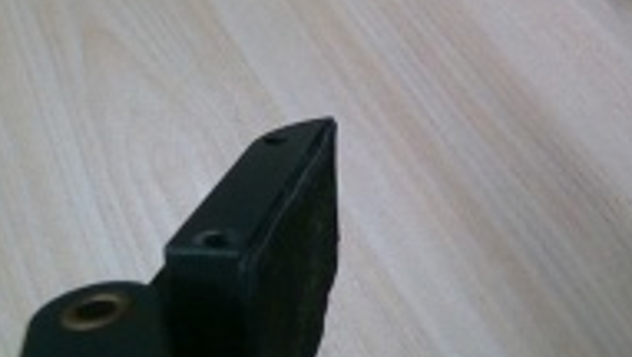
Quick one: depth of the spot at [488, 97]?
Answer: 7.3 inches
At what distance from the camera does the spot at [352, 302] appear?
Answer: 7.3 inches
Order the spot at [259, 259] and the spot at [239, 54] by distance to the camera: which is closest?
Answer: the spot at [259, 259]
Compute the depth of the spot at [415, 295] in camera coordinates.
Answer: 7.0 inches
